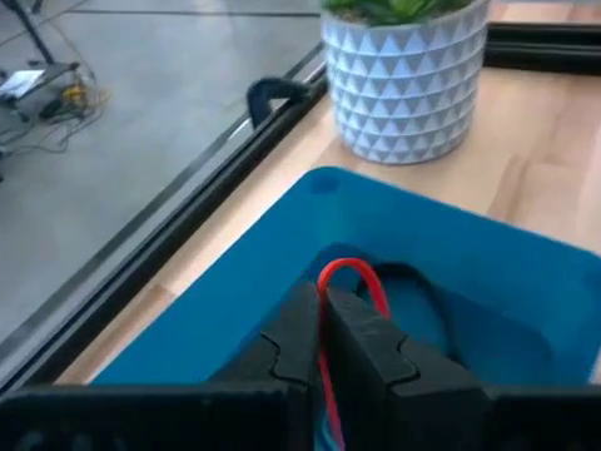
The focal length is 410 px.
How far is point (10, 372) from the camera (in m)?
0.281
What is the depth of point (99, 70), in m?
3.096
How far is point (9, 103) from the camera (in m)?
2.659
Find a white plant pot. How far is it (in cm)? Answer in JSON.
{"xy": [403, 68], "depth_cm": 30.0}
